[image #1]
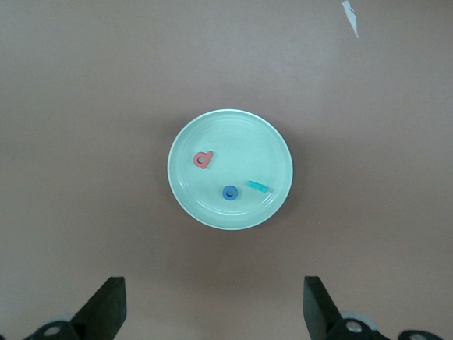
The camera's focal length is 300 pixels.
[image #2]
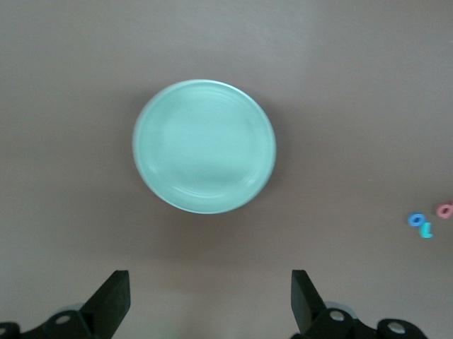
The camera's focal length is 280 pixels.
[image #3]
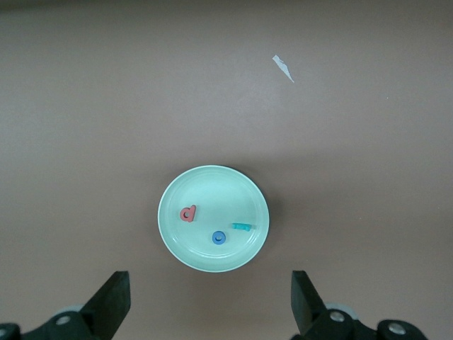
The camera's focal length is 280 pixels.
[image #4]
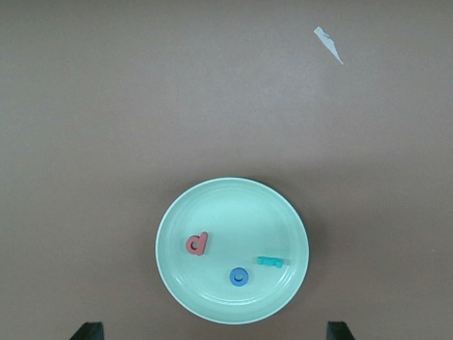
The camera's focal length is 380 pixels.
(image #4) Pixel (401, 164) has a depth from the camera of 47 cm.
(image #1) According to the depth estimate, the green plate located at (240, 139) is 48 cm from the camera.
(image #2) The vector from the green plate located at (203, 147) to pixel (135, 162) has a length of 11 cm.
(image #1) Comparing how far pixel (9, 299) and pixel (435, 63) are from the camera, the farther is pixel (9, 299).
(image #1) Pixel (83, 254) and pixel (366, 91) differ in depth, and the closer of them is pixel (366, 91).
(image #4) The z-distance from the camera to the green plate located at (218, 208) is 50 cm.
